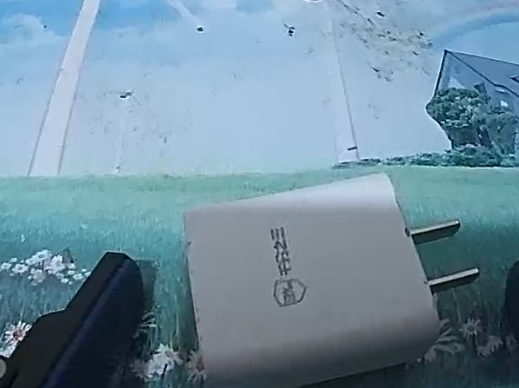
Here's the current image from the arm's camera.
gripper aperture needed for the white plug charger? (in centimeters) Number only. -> 4.4
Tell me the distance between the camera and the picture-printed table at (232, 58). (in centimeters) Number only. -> 16.9
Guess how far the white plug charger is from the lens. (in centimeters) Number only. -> 9.6
